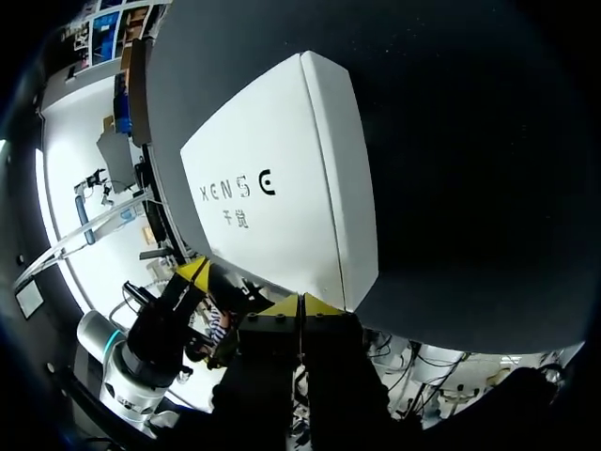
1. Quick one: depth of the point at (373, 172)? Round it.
about 11 centimeters
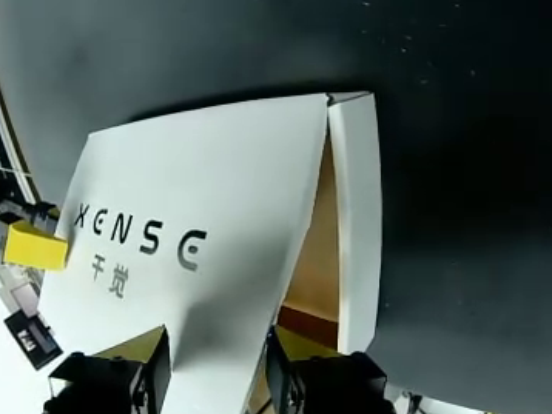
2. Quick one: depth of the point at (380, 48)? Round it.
about 12 centimeters
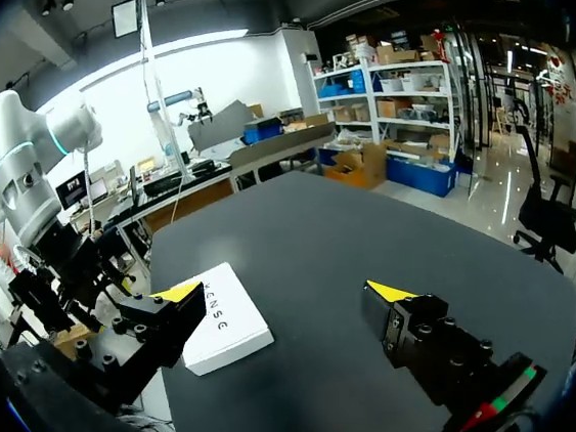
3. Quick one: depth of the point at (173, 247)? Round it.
about 60 centimeters
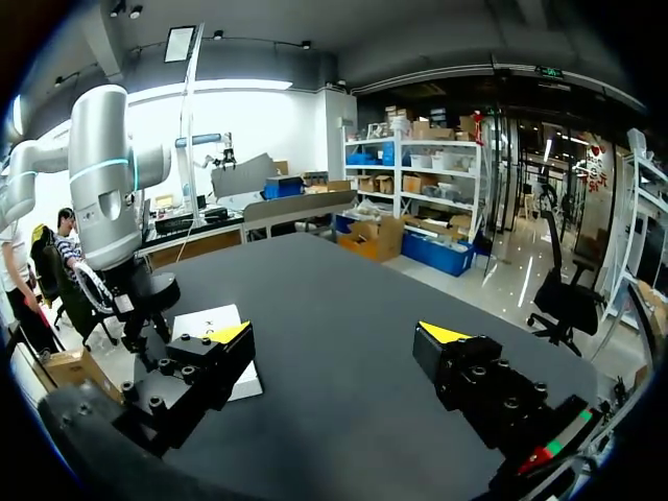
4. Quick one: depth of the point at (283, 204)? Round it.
about 201 centimeters
